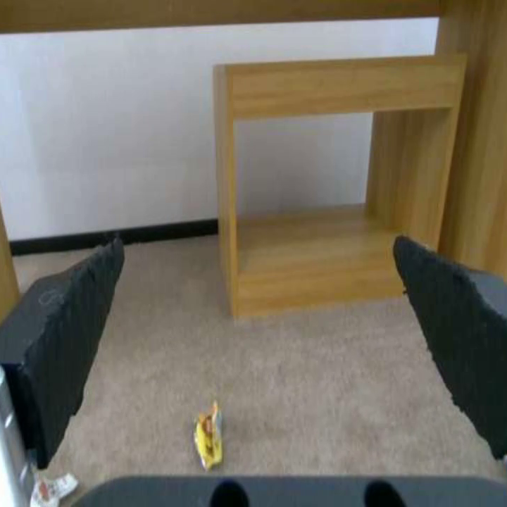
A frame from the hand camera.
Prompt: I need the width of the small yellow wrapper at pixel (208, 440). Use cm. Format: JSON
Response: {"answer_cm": 4.9}

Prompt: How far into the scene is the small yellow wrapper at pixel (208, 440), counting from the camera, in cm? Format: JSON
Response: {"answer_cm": 58.8}

